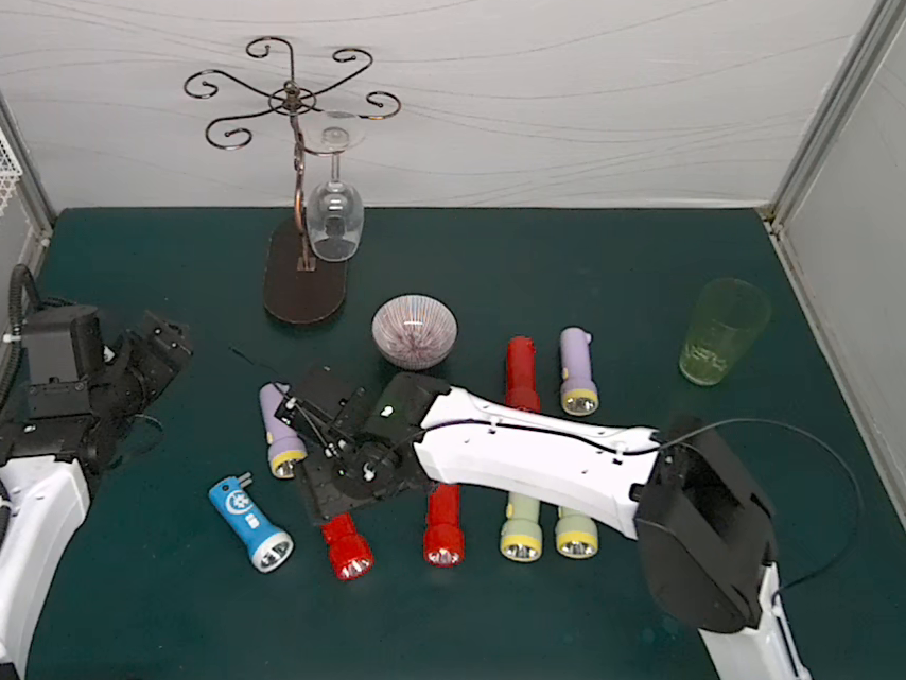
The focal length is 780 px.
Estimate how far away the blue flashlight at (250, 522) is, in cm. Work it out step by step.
Real size ≈ 12.2 cm
Endpoints: (223, 477), (278, 567)
Size in the image = sqrt((278 - 223)^2 + (567 - 477)^2) = 105 px
Depth = focal length * real size / size in the image = 780 * 12.2 / 105 = 90.6 cm
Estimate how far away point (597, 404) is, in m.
0.992
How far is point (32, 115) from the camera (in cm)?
112.1
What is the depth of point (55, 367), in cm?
63.7
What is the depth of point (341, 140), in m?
0.846
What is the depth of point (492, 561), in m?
0.883
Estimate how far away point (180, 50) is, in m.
1.052
